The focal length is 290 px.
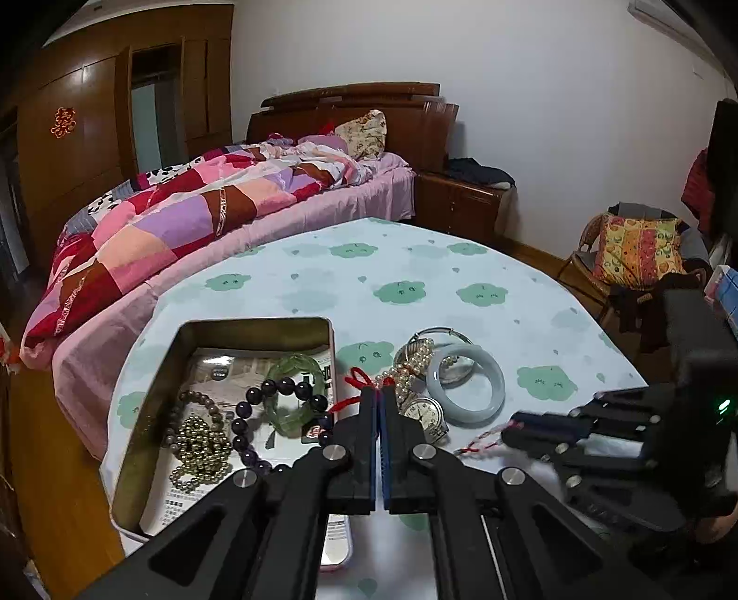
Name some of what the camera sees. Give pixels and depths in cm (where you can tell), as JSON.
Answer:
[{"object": "red cord pendant", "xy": [347, 404]}, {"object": "open tin box", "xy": [152, 422], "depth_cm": 15.8}, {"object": "silver bangle", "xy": [428, 333]}, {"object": "watch", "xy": [425, 413]}, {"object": "pale jade bangle", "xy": [465, 385]}, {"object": "green bangle", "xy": [289, 424]}]

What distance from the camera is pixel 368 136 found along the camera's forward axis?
1.590 meters

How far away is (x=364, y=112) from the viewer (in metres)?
1.679

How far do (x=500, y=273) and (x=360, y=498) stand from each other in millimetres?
387

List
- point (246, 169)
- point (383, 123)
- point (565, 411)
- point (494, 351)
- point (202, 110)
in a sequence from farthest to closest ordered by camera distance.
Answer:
point (202, 110) → point (383, 123) → point (246, 169) → point (494, 351) → point (565, 411)

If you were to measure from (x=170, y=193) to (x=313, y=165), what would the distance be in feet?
2.243

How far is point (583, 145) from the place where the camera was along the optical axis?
118.2 centimetres

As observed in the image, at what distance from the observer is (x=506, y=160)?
1.539 meters

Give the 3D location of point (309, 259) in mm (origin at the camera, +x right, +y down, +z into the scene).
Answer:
(-86, -59, 409)

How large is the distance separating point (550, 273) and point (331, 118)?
188.6cm

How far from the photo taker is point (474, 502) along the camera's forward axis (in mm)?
53

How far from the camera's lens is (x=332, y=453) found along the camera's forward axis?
0.075 m

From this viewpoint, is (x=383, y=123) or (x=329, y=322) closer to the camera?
(x=329, y=322)

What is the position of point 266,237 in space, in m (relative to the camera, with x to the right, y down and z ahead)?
(-0.350, -0.219, 0.929)

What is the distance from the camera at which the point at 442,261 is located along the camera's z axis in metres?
0.411

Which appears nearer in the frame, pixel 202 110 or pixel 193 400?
pixel 193 400

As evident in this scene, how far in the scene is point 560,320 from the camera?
0.998ft

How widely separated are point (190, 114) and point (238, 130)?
26.59 inches
